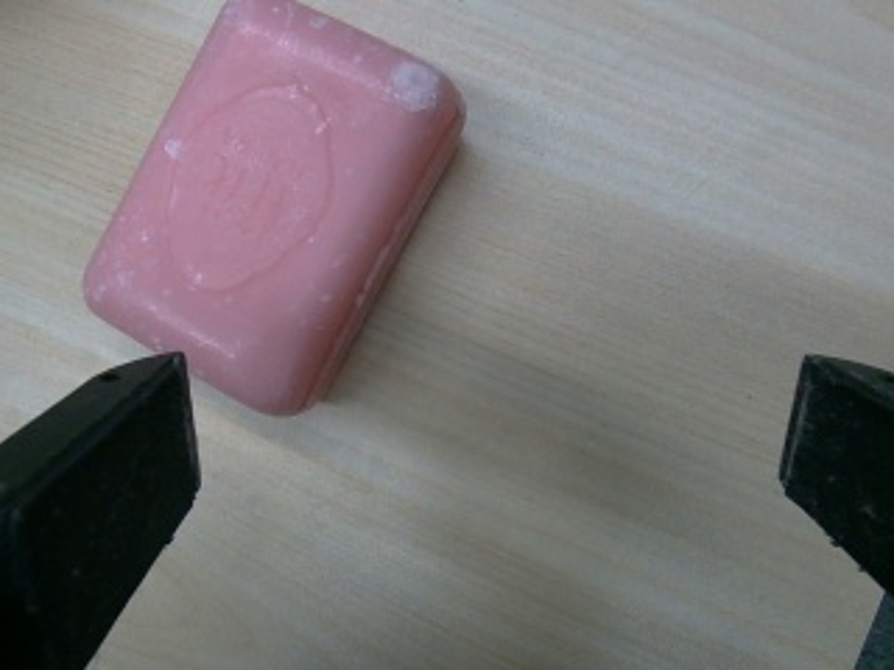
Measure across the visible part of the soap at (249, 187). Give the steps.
Physical size ≈ 5.6 cm
Edge pixels: (154, 137), (393, 264)
Size in pixels = √((393 - 154)² + (264 - 137)²) = 271 px
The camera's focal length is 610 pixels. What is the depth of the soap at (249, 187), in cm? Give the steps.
Depth = focal length · physical size / size in pixels = 610 · 5.6 / 271 = 12.6 cm
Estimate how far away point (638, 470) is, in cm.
13.6
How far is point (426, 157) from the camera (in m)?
0.122
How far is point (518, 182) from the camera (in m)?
0.142
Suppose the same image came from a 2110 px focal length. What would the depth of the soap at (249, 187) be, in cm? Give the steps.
Depth = focal length · physical size / size in pixels = 2110 · 5.6 / 271 = 43.6 cm
